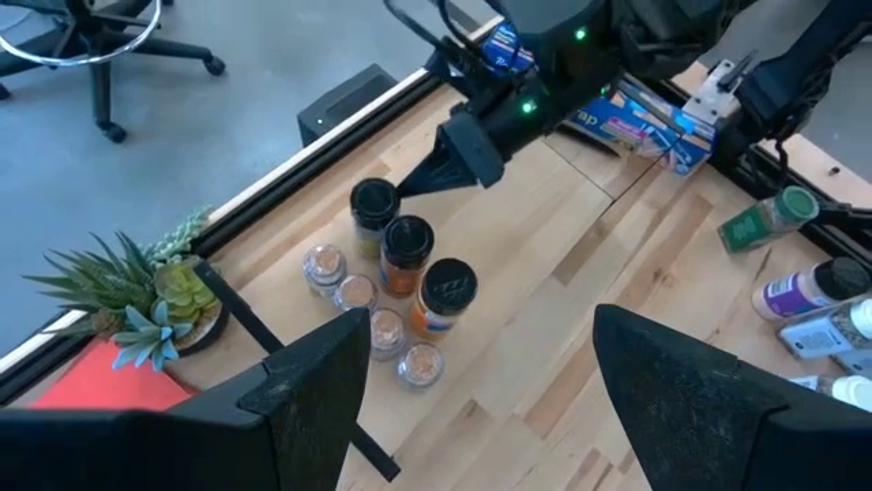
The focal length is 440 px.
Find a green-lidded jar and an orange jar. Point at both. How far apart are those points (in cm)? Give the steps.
Green-lidded jar: at (780, 213), depth: about 52.3 cm
Orange jar: at (450, 285), depth: about 35.7 cm
Offset in the image plane: about 40.6 cm
Depth offset = 52.3 - 35.7 = 16.6 cm
Distance = sqrt(offset in the image plane^2 + depth offset^2) = sqrt(40.6^2 + 16.6^2) = 43.9 cm
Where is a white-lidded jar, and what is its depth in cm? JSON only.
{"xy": [827, 333], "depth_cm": 50.3}
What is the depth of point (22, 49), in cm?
131.0
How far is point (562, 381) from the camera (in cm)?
49.9
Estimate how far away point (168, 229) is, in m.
1.298
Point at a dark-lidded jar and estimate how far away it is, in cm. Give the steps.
Location: (374, 192)
Opposite edges: (353, 218), (393, 218)
Span in pixels = 393 - 353 = 40 px
True span: about 3.5 cm
Distance from the camera = focal length * true span / span in pixels = 440 * 3.5 / 40 = 38.5 cm
